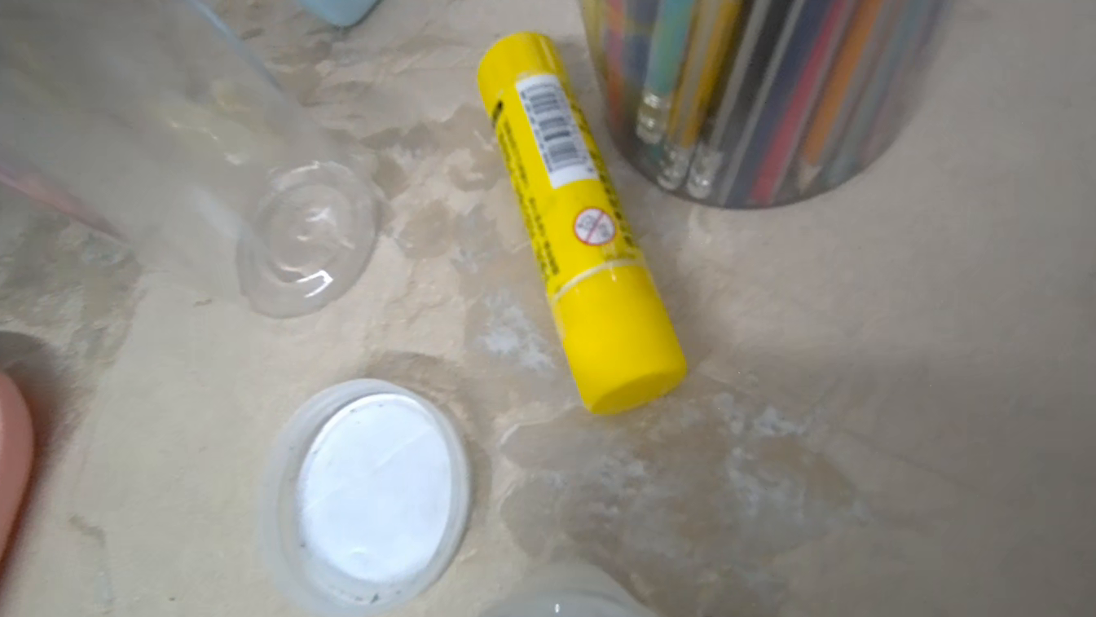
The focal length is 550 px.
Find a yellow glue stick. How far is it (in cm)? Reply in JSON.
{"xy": [611, 319], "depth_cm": 12.4}
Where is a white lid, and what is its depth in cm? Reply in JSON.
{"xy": [367, 486], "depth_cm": 14.8}
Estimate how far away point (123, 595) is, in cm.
16.0
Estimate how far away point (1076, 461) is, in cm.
11.4
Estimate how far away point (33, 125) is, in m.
0.101
